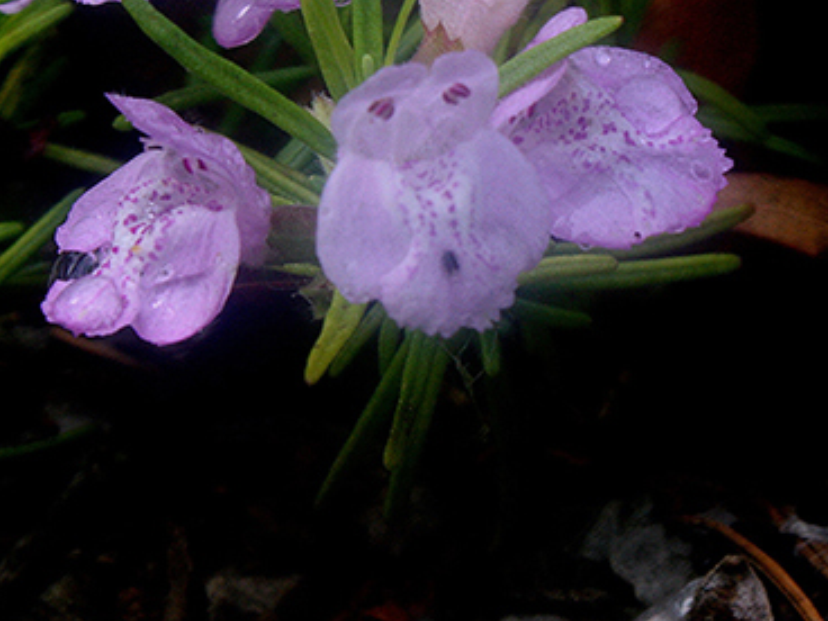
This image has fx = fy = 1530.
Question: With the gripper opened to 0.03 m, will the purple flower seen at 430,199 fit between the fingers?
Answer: yes

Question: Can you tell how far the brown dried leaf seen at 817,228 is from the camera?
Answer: 0.117 m

